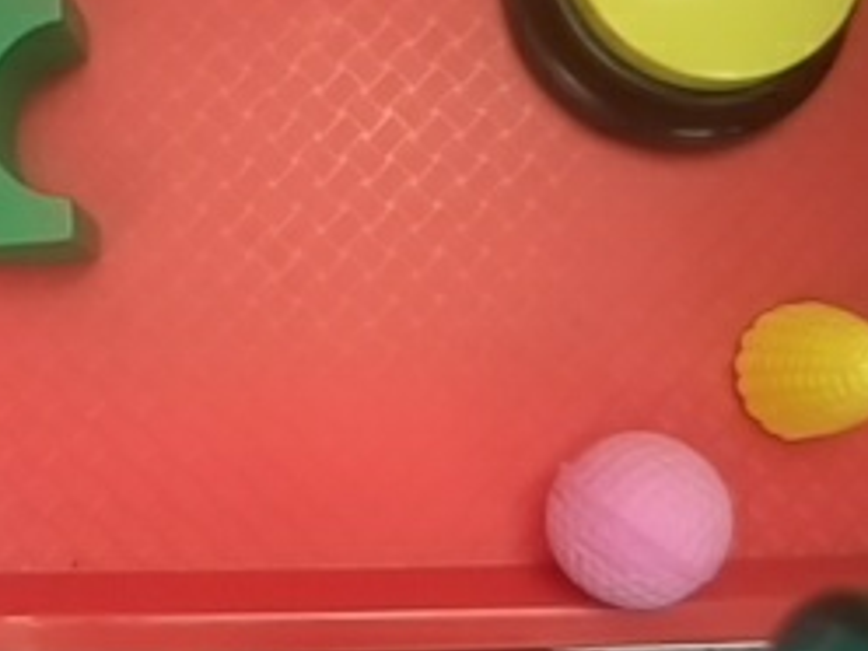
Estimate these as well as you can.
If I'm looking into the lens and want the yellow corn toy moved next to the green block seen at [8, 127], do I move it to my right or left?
right
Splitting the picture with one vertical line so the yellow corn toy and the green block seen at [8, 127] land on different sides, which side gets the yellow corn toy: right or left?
right
